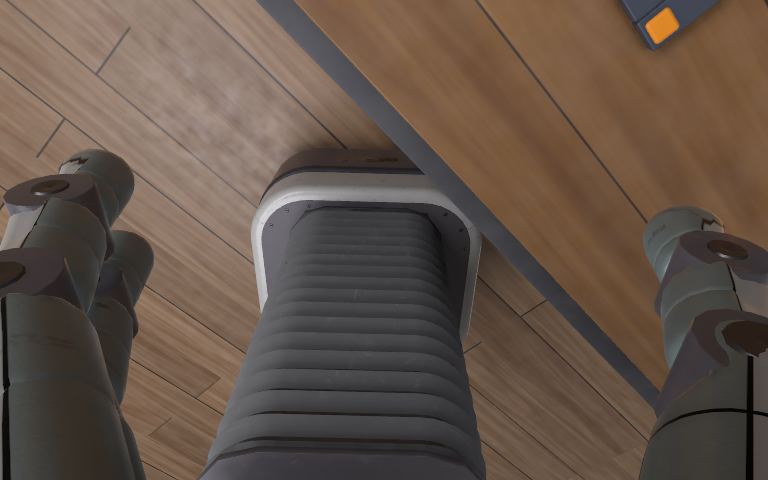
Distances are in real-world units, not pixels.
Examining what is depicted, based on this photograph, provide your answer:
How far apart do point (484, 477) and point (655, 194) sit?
12.61 inches

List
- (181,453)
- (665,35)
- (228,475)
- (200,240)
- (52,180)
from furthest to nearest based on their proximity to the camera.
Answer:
(181,453) → (200,240) → (228,475) → (665,35) → (52,180)

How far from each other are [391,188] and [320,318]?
0.368m

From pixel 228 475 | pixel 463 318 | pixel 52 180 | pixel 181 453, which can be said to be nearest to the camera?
pixel 52 180

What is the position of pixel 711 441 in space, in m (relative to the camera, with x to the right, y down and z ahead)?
(0.042, 0.026, 0.061)

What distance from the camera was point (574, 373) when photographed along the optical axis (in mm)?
1508

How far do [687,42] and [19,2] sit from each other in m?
1.215

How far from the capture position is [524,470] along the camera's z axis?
5.776ft

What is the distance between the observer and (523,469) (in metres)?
1.758

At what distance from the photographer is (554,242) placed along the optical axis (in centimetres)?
42.0

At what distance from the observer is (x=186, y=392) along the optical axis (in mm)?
1572

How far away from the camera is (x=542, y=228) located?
0.413 m

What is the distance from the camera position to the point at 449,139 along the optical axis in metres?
0.373

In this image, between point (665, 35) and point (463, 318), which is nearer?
point (665, 35)

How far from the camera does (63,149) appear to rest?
115.1 cm

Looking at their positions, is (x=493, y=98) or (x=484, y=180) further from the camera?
(x=484, y=180)

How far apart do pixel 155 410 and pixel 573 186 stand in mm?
1654

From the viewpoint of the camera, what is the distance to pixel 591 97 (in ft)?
1.167

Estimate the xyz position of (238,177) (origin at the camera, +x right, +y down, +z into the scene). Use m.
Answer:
(-0.358, -0.154, 1.183)

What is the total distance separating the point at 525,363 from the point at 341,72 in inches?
51.12

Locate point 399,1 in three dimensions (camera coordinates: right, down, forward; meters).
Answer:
(0.010, -0.161, 0.325)

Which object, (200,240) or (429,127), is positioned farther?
(200,240)

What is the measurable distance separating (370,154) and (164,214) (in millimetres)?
572
